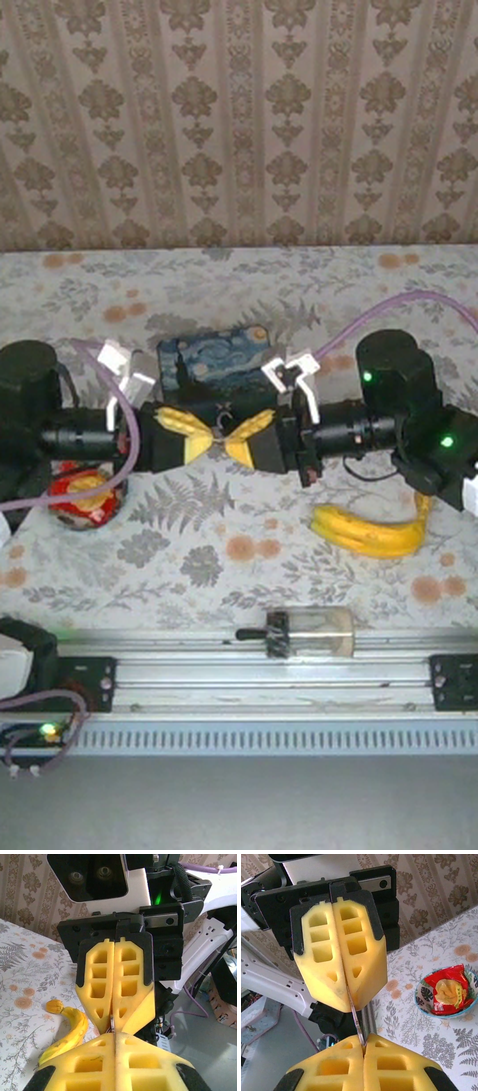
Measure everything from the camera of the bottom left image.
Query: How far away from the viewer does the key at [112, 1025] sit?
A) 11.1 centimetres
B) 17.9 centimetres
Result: A)
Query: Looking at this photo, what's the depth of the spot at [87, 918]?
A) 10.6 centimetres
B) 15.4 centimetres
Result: B)
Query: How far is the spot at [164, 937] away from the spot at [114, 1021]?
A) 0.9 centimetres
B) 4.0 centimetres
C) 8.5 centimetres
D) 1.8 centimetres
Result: C)
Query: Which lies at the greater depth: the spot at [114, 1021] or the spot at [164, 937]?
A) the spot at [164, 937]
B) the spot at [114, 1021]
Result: A)
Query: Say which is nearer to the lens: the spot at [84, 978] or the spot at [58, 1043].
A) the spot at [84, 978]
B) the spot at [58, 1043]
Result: A)
